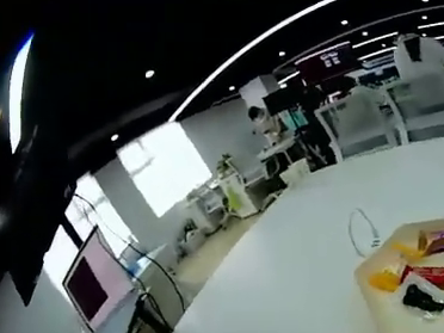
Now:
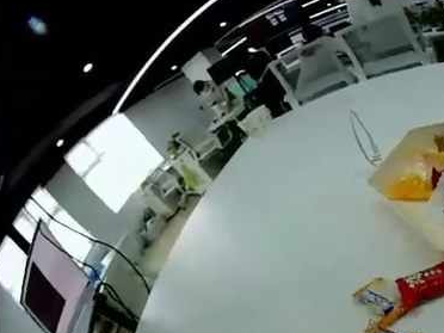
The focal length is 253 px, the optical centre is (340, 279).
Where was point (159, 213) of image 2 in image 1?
[200, 227]
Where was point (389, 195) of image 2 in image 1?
[366, 284]
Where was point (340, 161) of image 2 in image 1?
[350, 239]
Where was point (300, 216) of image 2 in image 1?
[309, 283]
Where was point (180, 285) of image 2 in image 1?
[212, 313]
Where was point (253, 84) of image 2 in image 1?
[304, 120]
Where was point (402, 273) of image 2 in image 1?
out of view
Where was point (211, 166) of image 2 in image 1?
[256, 194]
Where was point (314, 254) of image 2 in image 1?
[311, 317]
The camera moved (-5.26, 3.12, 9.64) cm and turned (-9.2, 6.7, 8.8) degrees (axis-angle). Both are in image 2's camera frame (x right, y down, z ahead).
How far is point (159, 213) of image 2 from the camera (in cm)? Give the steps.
In image 1: (200, 227)
Lens distortion: too large to triangulate
Depth ≈ 353.6 cm
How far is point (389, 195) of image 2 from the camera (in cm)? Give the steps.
In image 1: (366, 284)
Lens distortion: too large to triangulate
Depth ≈ 22.4 cm
